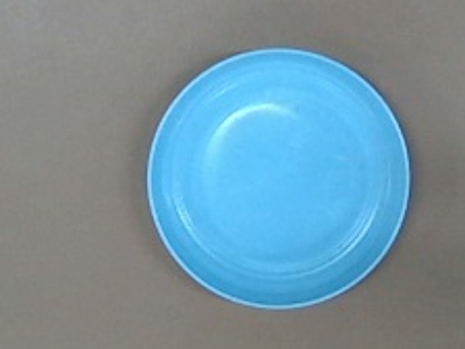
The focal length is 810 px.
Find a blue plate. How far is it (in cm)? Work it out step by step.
Position in the image: (279, 177)
Edges: (146, 178), (409, 178)
Apparent span = 409 - 146 = 263 px
Real span ≈ 20.2 cm
Depth = focal length · real span / apparent span = 810 · 20.2 / 263 = 62.2 cm
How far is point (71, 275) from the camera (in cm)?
63.8
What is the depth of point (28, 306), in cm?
63.9
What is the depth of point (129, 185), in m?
0.636
